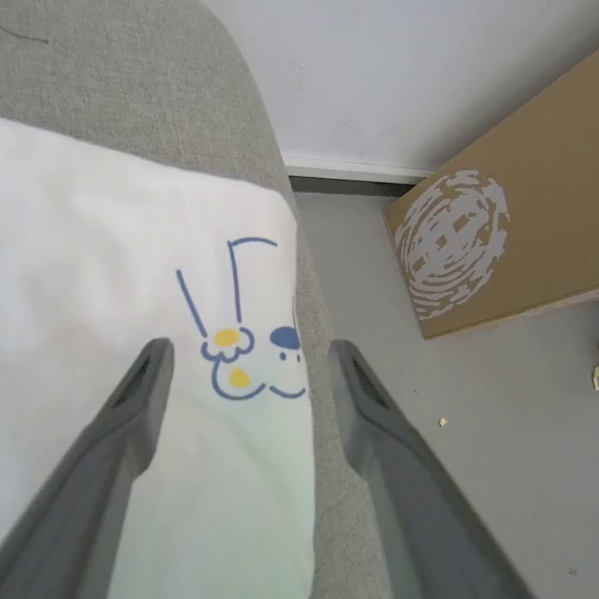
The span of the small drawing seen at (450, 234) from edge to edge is 17.0 cm.
